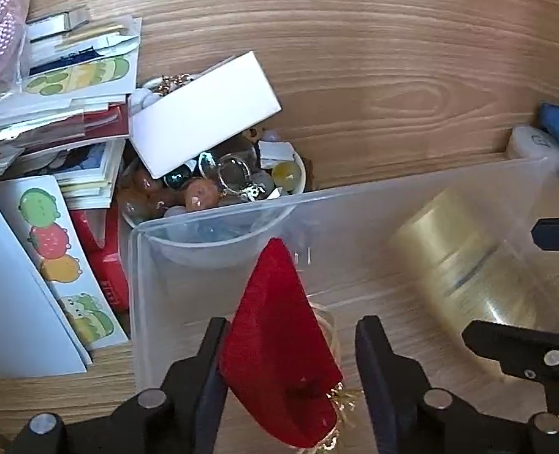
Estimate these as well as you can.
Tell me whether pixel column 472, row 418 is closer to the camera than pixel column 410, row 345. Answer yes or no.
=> Yes.
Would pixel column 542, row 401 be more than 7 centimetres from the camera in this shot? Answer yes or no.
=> Yes.
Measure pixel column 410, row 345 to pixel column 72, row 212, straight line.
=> About 18.1 centimetres.
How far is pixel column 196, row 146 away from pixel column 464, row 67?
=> About 23.6 centimetres.
